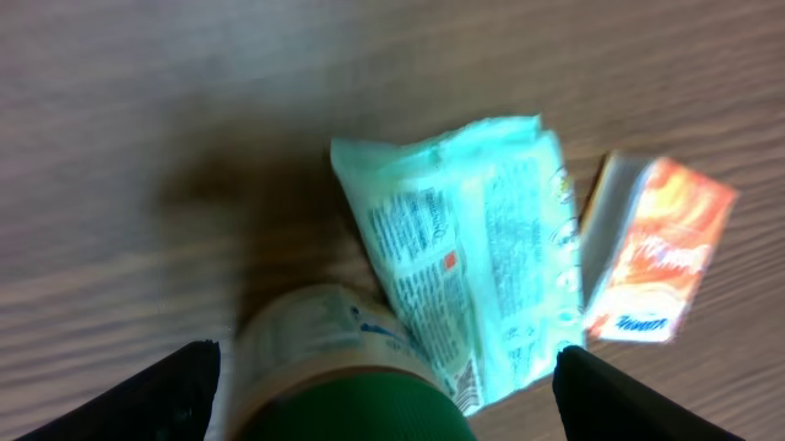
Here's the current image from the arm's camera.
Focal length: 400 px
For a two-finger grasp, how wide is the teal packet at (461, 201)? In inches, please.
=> 2.8
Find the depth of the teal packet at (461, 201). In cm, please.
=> 12.9
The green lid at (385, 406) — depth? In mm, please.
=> 87
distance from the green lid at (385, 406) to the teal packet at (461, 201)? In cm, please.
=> 6.7
